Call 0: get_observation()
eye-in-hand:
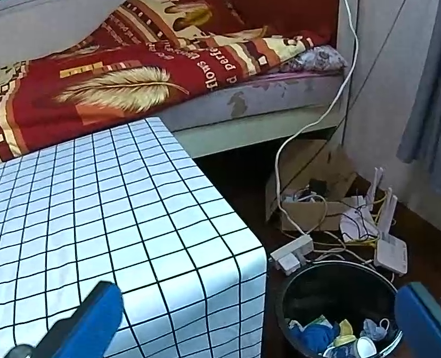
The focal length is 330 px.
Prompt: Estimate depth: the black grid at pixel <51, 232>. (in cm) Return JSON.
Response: {"value_cm": 42.7}

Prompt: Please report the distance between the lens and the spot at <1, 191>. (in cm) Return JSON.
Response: {"value_cm": 54.4}

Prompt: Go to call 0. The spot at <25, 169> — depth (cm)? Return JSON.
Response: {"value_cm": 61.7}

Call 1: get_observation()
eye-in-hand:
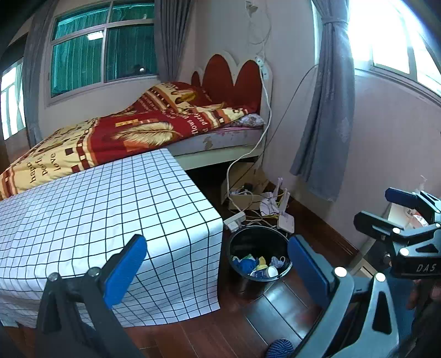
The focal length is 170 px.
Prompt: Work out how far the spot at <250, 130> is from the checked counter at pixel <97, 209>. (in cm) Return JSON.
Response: {"value_cm": 94.9}

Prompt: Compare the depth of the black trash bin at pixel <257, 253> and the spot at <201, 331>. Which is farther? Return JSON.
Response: {"value": "black trash bin at pixel <257, 253>"}

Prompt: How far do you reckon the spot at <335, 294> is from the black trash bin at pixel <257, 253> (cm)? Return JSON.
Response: {"value_cm": 67.6}

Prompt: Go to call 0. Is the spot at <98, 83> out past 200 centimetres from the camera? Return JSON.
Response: {"value": false}

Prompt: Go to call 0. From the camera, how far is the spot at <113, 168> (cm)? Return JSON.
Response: {"value_cm": 57.7}

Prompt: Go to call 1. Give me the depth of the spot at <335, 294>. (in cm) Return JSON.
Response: {"value_cm": 5.1}

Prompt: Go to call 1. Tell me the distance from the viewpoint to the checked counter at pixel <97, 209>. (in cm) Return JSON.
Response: {"value_cm": 38.2}

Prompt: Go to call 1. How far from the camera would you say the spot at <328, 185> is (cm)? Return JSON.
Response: {"value_cm": 63.5}

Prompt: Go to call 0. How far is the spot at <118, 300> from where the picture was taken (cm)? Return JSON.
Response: {"value_cm": 11.2}

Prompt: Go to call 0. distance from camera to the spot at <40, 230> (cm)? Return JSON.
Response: {"value_cm": 43.5}

